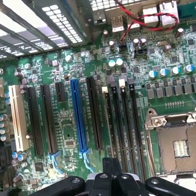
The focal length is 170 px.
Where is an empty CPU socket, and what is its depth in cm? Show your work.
Pixel: (179, 144)
Edge pixels: (178, 124), (184, 173)
Span in pixels = sqrt((184 - 178)**2 + (173 - 124)**2) = 49 px
Physical span ~ 5.8 cm
Depth = focal length * physical span / span in pixels = 170 * 5.8 / 49 = 20.1 cm
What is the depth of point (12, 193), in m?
0.227
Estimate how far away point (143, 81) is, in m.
0.207
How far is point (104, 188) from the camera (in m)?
0.084
